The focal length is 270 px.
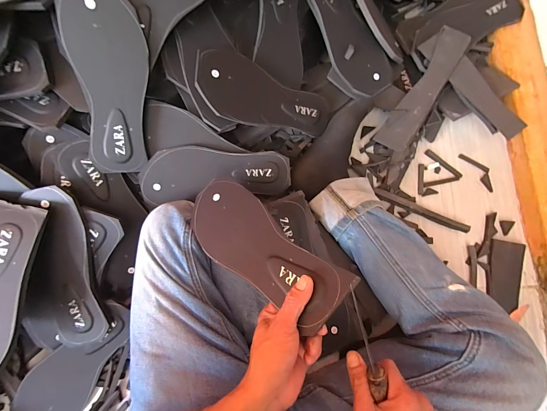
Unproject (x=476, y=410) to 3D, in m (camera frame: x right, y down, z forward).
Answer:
(0.238, 0.240, 0.317)

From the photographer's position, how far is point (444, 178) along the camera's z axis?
554mm

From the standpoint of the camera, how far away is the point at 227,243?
367 millimetres

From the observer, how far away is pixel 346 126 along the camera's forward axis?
483 mm

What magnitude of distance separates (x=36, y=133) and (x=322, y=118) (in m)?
0.480

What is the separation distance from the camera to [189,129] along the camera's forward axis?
45.9 cm

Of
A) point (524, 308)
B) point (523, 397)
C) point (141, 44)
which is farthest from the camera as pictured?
point (524, 308)

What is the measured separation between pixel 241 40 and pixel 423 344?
54.0 cm

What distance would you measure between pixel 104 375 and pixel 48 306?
0.152 metres

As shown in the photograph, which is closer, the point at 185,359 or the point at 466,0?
the point at 185,359

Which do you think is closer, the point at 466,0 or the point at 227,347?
the point at 227,347

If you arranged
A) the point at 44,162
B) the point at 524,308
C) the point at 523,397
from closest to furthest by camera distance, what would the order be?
1. the point at 523,397
2. the point at 44,162
3. the point at 524,308

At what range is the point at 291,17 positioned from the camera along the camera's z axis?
0.472 meters

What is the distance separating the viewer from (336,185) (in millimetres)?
471

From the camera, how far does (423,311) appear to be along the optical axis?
387mm

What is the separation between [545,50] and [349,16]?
41.1 cm

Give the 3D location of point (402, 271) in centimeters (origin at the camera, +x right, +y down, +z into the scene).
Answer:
(19.3, 9.9, 40.7)

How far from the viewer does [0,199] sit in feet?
1.264

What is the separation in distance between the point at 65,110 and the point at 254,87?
0.289m

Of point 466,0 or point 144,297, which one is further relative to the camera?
point 466,0

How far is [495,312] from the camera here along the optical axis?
362 millimetres

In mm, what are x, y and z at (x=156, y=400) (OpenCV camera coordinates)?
(-153, 255, 354)

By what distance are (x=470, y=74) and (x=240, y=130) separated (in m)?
0.463
